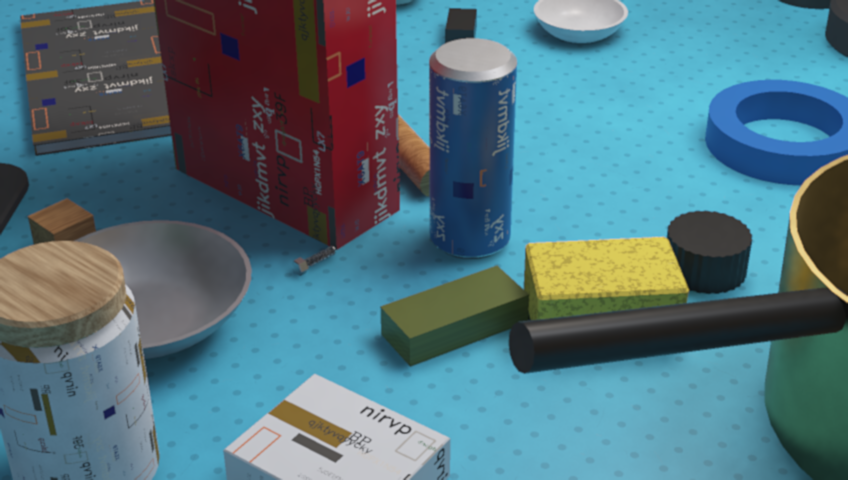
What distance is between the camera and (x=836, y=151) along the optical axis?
898mm

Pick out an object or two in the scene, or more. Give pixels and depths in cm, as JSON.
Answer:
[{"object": "cap", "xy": [710, 250], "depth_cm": 79.2}]

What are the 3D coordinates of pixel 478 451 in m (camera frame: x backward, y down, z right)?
(-0.688, 0.112, 0.029)

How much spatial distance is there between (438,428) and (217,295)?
173mm

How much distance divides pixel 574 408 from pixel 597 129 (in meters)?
0.316

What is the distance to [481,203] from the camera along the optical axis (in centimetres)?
80.7

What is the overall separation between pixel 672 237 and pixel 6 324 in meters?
0.409

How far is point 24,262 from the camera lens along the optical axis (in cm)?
61.8

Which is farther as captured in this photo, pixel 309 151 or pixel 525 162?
pixel 525 162

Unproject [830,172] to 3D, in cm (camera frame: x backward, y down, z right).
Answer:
(-70.7, -3.7, 22.1)

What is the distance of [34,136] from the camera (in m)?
0.952

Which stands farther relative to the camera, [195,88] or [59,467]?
[195,88]

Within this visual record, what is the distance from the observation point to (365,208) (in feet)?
2.791

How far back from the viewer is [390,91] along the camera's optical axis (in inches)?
32.50

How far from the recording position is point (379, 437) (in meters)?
0.658

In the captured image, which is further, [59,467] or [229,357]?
[229,357]

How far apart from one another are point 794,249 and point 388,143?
0.966 ft

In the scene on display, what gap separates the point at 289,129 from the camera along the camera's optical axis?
82.0cm
